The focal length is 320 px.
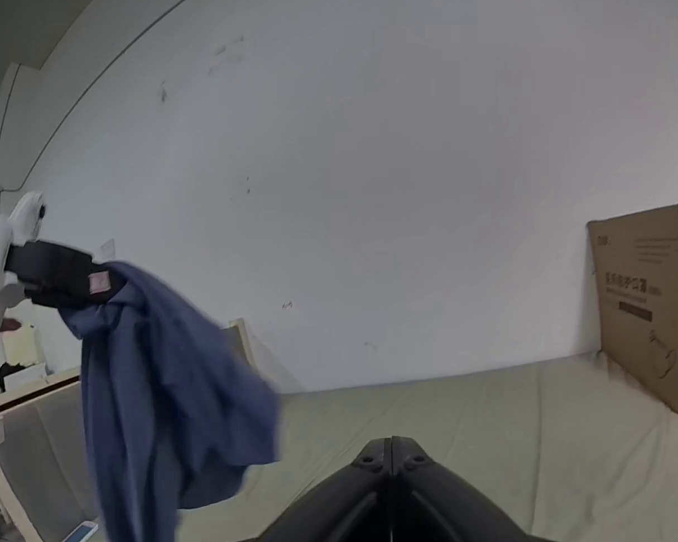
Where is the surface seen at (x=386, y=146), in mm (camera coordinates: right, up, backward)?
(176, 497, -1191)

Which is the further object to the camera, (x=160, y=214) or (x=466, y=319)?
(x=160, y=214)

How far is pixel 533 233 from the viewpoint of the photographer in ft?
3.317

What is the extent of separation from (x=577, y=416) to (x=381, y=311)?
2.636 ft

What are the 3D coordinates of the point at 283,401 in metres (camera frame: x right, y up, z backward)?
(-0.250, -0.548, -1.272)

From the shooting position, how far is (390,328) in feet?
4.010

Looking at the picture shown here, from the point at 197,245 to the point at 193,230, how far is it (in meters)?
0.087

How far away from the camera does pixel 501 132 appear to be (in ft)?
3.378

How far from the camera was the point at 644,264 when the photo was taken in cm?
57.4

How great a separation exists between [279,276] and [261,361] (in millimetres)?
418

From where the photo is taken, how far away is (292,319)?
1.376 metres

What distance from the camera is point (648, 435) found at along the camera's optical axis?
38.0 cm

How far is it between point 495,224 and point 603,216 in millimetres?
445

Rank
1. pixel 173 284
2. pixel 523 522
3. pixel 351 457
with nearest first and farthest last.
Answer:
1. pixel 523 522
2. pixel 351 457
3. pixel 173 284

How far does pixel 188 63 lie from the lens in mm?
1580

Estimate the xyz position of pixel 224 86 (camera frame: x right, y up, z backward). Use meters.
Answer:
(-0.637, 0.988, -1.475)

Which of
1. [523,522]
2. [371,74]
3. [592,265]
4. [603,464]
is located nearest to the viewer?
[523,522]

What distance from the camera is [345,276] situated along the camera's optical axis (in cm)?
127.8

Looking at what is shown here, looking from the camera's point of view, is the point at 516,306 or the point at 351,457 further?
the point at 516,306

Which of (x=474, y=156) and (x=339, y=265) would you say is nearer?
(x=474, y=156)

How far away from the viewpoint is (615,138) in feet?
2.793

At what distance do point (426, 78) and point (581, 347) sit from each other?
124.0 centimetres

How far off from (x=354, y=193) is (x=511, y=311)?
762mm
